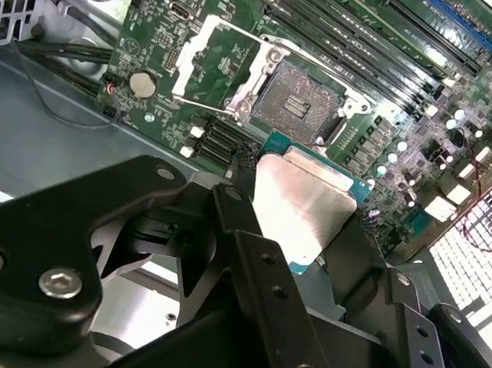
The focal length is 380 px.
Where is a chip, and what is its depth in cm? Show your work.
Position in the image: (294, 104)
Edge pixels: (266, 86), (327, 122)
Size in the image = √((327 − 266)² + (122 − 86)²) = 71 px
Physical size ≈ 5.7 cm
Distance from the camera = focal length × physical size ÷ size in the image = 380 × 5.7 ÷ 71 = 30.5 cm
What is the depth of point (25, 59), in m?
0.302
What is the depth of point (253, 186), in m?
0.124
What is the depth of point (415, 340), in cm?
8.7
